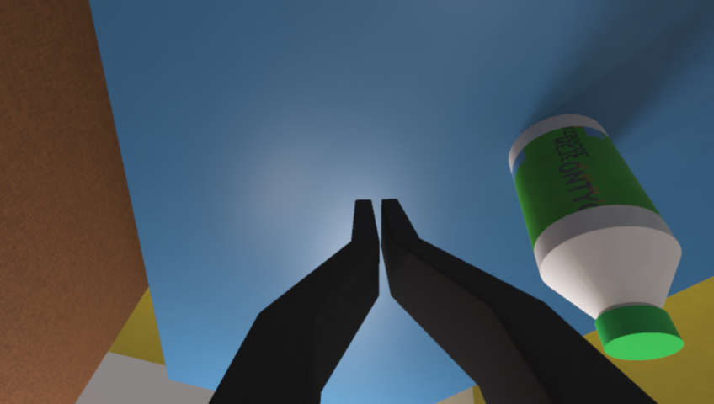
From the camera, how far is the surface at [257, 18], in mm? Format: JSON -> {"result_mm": 221}
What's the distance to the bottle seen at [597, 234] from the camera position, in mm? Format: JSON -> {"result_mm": 172}
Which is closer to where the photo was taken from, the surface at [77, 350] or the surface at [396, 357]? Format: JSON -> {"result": "surface at [396, 357]"}
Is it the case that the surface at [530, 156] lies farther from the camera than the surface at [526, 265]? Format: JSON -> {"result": false}
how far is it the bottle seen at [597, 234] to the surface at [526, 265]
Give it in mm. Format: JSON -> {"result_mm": 205}
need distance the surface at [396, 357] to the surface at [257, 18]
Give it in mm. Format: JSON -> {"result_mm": 538}
